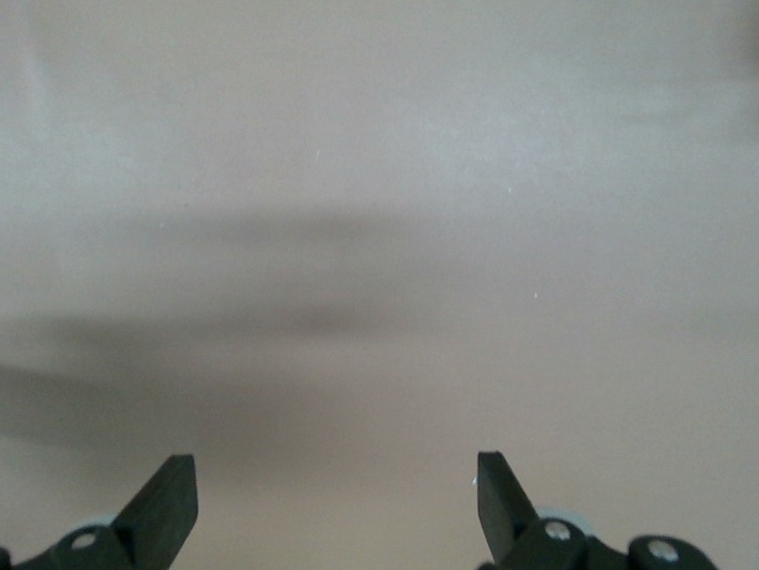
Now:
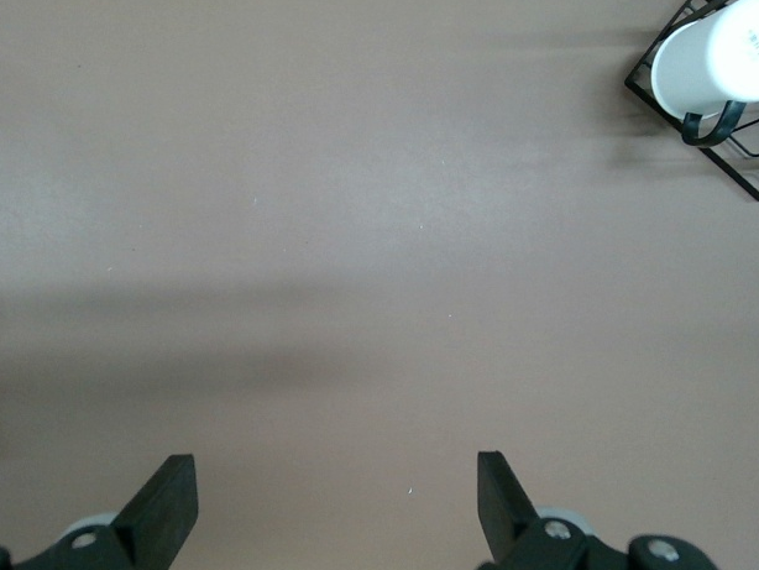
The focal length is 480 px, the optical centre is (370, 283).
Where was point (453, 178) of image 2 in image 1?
[553, 131]
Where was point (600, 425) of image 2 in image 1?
[704, 430]
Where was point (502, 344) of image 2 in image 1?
[595, 330]
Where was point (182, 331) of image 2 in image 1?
[237, 296]
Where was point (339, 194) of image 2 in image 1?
[414, 148]
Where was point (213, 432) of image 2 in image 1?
[267, 401]
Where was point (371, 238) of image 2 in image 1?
[449, 200]
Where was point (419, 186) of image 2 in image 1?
[511, 140]
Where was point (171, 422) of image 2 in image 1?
[225, 388]
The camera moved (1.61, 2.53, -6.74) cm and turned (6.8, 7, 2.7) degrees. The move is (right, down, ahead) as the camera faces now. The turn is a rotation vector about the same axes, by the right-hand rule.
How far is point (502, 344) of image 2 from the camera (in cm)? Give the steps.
In image 1: (595, 330)
Lens distortion: small
Corrected for the turn = (595, 330) rotated by (-6.8, -7, -2.7) degrees = (533, 376)
Shift in y = 376 - 344 = 32 px
Pixels from centre = 376 - 283 = 93 px
Depth = (focal length * move down - pixels from centre * move ahead) / shift = (480 * 2.53 - 93 * (-6.74)) / 32 = (1214.4 - (-626.82)) / 32 = 1841.22 / 32 = 57.5 cm
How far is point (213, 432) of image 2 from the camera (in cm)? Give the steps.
In image 1: (267, 401)
Lens distortion: small
Corrected for the turn = (267, 401) rotated by (-6.8, -7, -2.7) degrees = (206, 476)
Shift in y = 476 - 432 = 44 px
Pixels from centre = 476 - 283 = 193 px
Depth = (focal length * move down - pixels from centre * move ahead) / shift = (480 * 2.53 - 193 * (-6.74)) / 44 = (1214.4 - (-1300.82)) / 44 = 2515.22 / 44 = 57.2 cm
